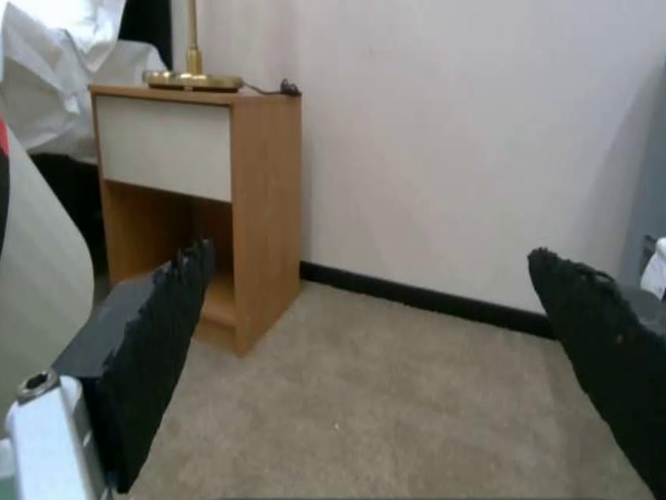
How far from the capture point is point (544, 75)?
0.885m

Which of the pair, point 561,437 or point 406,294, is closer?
point 561,437

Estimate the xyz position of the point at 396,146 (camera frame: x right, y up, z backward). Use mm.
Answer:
(176, 214, -1042)

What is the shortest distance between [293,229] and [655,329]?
1008 millimetres

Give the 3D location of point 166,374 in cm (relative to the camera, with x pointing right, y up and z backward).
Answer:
(-4.0, -2.3, -9.1)

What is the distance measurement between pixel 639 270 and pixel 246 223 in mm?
786

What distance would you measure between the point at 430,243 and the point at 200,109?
2.124 feet

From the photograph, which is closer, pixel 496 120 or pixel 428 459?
pixel 428 459

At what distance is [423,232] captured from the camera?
106.1cm

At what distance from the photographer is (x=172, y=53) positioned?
123.2 cm

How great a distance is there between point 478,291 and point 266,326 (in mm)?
581

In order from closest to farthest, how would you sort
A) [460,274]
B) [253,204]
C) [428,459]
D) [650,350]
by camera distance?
[650,350] → [428,459] → [253,204] → [460,274]

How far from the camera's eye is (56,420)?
6.3cm

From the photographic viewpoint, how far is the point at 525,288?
0.991 m

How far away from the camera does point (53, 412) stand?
0.063 m

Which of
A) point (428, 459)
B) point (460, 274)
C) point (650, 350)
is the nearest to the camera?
point (650, 350)

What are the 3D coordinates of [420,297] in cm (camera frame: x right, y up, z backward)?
(25.6, -10.4, -109.4)

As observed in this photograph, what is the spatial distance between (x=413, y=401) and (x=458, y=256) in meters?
0.382

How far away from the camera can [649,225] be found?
75.1 cm

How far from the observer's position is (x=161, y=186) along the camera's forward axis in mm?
854

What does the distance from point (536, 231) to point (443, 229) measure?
0.759 feet

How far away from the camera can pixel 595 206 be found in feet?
2.938

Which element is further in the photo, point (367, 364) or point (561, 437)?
point (367, 364)
